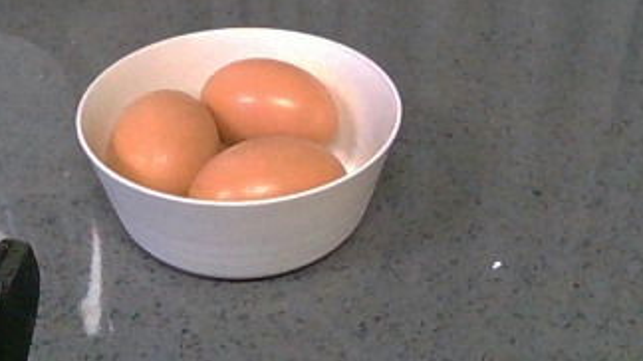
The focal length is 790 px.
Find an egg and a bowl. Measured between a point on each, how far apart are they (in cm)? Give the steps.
Egg: pixel (258, 96), depth ≈ 31.3 cm
Bowl: pixel (213, 239), depth ≈ 25.8 cm
Gap in the image plane ≈ 4.8 cm
Depth gap = 31.3 - 25.8 = 5.5 cm
Straight-line distance = sqrt(gap in the image plane^2 + depth gap^2) = sqrt(4.8^2 + 5.5^2) = 7.3 cm
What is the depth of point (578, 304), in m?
0.269
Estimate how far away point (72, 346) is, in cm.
25.6
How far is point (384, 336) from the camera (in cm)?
25.8
